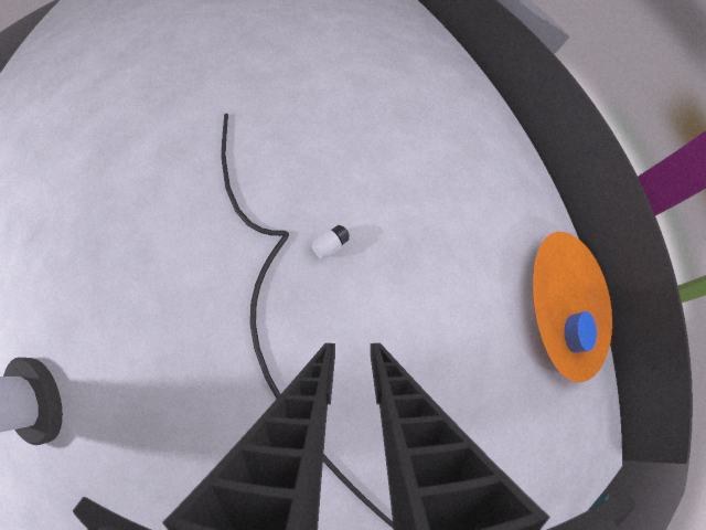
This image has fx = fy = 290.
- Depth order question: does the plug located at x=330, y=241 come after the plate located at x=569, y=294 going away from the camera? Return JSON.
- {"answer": false}
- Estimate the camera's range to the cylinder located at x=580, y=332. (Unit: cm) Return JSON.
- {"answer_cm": 29.9}
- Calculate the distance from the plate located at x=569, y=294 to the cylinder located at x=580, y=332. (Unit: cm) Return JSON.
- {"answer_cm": 7.1}
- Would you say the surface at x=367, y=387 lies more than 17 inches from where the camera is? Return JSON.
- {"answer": false}
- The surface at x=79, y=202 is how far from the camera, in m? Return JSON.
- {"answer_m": 0.222}
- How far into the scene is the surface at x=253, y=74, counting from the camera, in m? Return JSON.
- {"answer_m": 0.330}
